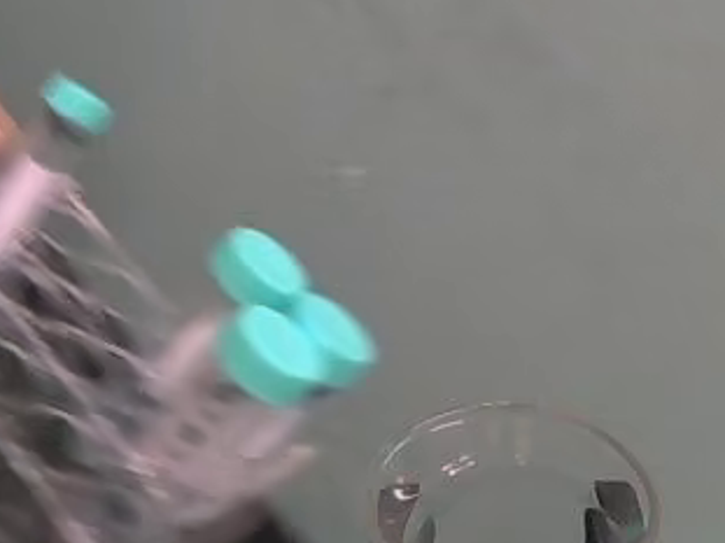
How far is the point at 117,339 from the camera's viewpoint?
14.61 inches

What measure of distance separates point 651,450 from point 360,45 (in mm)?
369

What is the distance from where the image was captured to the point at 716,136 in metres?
0.606

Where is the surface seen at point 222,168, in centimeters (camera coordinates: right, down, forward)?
(-11.3, -8.5, 75.7)

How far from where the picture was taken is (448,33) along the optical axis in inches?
26.48

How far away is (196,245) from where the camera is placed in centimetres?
77.2

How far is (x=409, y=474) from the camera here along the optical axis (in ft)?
0.496

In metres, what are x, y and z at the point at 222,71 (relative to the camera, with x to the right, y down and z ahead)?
(-0.113, -0.164, 0.750)

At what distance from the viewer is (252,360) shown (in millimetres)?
287

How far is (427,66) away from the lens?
682 millimetres

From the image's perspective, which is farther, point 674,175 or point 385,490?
point 674,175

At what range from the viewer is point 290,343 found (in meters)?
0.303

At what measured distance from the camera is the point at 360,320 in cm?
72.2

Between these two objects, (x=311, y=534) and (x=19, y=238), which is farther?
(x=311, y=534)

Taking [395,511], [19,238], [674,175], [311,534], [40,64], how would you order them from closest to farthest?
[395,511] < [19,238] < [674,175] < [311,534] < [40,64]

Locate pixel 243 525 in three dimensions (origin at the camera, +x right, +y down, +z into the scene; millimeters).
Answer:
(-51, 111, 420)

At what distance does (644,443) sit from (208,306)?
42.0 cm

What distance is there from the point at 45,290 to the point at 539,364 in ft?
1.305

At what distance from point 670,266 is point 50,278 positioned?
16.71 inches

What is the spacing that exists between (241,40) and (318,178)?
5.16 inches

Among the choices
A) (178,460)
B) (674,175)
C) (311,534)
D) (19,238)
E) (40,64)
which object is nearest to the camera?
(178,460)

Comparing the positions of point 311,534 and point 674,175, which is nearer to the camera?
point 674,175

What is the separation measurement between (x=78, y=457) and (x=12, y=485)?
26 mm
